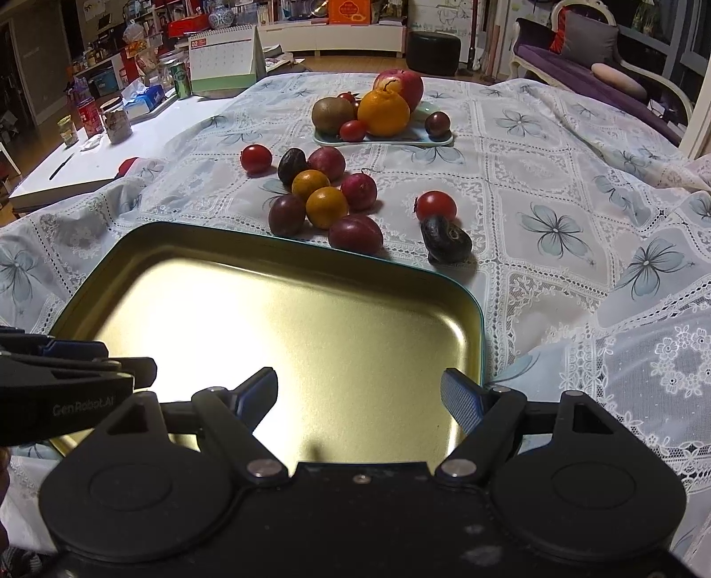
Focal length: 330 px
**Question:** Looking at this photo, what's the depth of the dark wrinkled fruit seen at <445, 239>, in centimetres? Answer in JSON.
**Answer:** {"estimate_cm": 24.9}

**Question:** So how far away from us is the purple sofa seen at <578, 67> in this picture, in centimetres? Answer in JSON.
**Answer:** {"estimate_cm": 128.1}

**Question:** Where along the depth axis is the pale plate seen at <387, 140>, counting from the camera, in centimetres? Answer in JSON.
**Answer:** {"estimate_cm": 41.6}

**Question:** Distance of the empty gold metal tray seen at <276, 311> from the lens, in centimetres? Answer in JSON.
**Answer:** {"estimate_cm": 24.6}

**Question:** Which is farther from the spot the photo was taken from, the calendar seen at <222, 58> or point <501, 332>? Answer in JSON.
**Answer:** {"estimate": "calendar seen at <222, 58>"}

